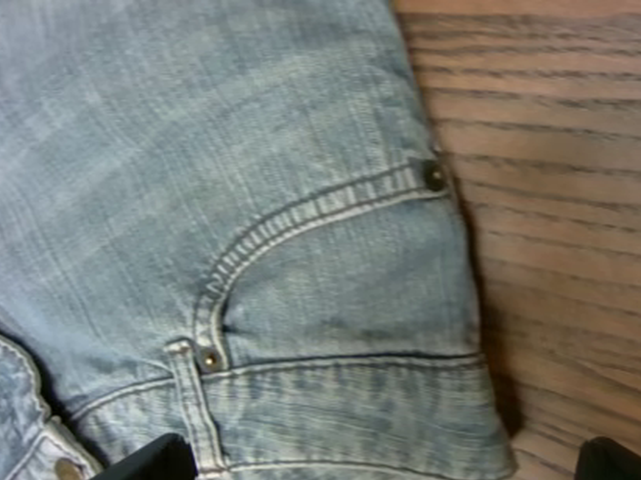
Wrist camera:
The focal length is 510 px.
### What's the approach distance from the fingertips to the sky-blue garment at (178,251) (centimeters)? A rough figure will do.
10

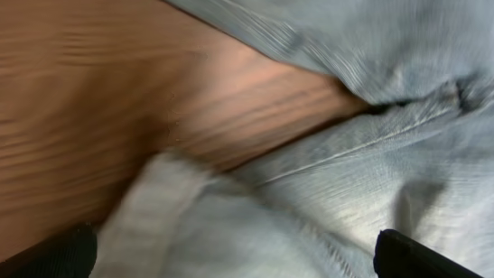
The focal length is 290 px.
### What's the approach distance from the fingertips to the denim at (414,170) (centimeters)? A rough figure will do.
12

